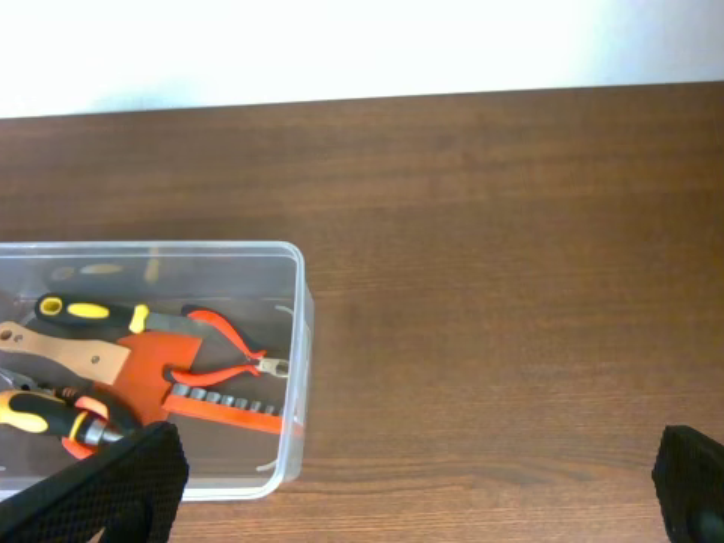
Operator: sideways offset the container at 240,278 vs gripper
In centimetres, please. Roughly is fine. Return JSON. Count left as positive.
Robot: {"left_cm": 16}
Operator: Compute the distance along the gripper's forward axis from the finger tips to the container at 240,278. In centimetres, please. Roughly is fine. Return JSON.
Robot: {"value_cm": 32}
